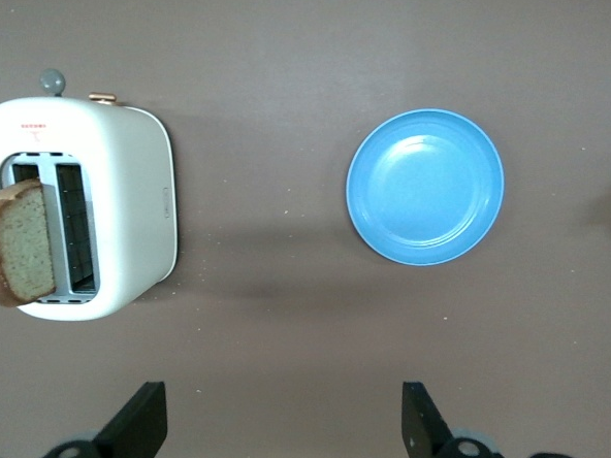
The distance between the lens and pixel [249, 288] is 56.5 cm.
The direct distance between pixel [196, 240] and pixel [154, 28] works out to 27.5 cm.
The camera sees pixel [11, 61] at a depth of 51.9 cm.
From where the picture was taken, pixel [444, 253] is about 52.8 cm away.
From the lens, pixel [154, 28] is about 50.6 cm away.
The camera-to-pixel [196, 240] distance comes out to 55.5 cm.
